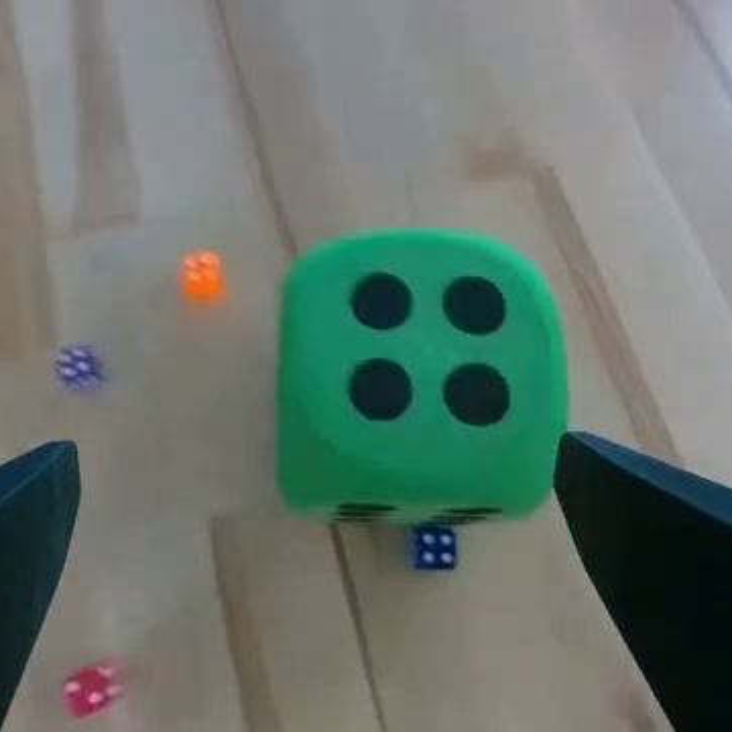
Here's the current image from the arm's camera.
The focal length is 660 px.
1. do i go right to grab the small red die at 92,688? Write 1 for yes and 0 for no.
0
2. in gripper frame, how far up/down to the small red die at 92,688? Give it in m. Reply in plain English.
The gripper's vertical error to the small red die at 92,688, expressed in its own frame, is 0.120 m down.
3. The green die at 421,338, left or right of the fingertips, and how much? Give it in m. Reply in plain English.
Taken left-right from the claw, the green die at 421,338 is located 0.030 m right.
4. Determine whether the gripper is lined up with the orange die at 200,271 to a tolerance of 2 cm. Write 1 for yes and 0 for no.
0
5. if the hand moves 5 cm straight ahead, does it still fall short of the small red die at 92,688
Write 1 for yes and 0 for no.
1
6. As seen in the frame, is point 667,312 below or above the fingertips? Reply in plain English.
Point 667,312 appears above the fingertips in the frame.
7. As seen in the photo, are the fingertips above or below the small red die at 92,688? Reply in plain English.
The fingertips appear above the small red die at 92,688 in the photo.
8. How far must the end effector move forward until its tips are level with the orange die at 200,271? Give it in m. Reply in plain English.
In the pointing direction, the distance still to close between the jaws and the orange die at 200,271 is 0.163 m.
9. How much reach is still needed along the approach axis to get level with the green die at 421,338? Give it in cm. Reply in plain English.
The fingertips would come level with the green die at 421,338 after a forward move of 7.4 cm.
